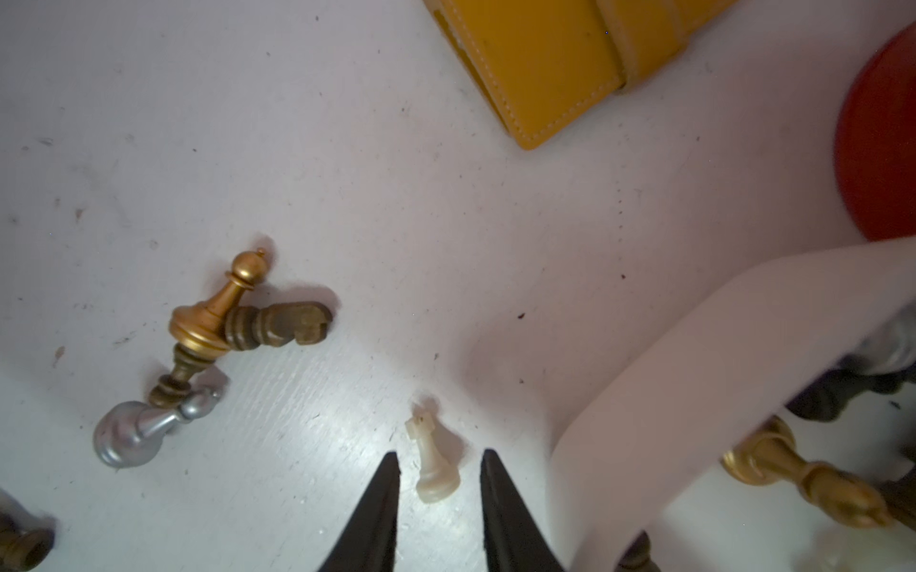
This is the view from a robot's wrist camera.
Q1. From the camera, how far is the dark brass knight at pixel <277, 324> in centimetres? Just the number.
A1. 12.7

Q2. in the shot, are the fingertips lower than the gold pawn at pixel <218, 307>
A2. yes

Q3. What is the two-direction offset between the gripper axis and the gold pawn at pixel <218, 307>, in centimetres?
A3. left by 9.0, up by 2.4

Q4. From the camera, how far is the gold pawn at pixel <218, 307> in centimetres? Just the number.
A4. 12.7

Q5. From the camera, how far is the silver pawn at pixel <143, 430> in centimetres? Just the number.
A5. 13.2

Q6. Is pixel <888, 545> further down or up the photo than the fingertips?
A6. down

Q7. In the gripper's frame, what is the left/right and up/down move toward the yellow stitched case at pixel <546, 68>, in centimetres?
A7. right by 3.7, up by 10.1

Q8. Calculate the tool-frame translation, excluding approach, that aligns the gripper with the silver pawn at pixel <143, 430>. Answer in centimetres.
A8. left by 12.3, down by 2.1

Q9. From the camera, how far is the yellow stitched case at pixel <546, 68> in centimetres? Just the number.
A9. 11.6

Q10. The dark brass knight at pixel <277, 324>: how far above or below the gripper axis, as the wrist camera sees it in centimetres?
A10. up by 1.8

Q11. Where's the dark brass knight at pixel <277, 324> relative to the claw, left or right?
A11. left

